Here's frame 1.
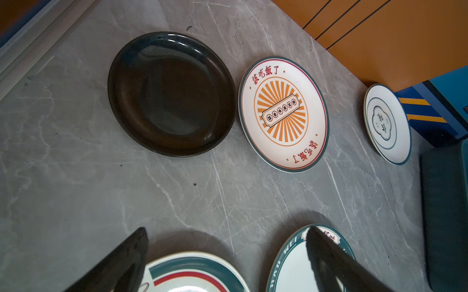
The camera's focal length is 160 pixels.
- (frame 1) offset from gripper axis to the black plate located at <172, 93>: 0.07 m left; 0.05 m up
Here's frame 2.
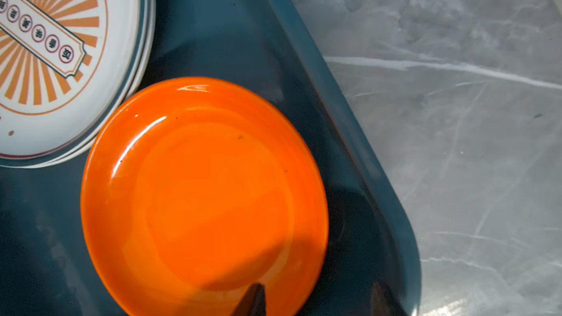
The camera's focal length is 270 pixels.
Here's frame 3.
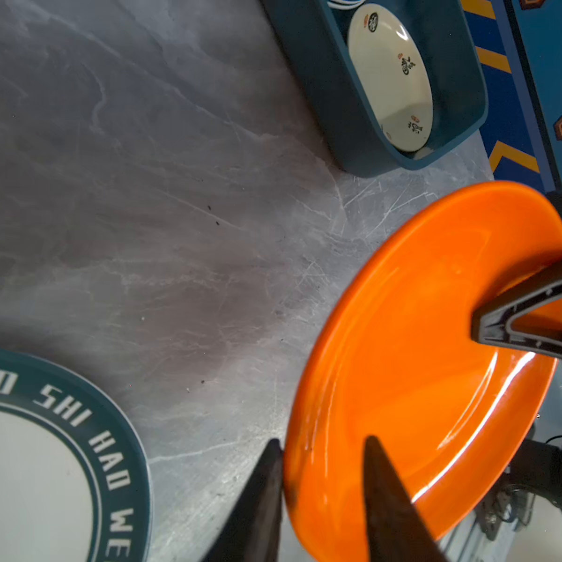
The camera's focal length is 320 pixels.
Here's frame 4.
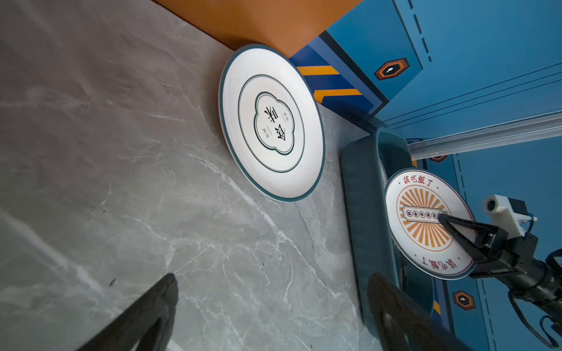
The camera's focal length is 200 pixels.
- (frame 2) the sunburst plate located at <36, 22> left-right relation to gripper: Left
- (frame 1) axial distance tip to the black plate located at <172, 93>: 0.15 m
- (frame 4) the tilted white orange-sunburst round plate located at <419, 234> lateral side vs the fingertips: Right
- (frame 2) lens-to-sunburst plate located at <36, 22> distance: 0.18 m
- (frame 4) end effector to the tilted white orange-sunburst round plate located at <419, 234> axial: 0.20 m
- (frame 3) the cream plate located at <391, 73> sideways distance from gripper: 0.08 m right
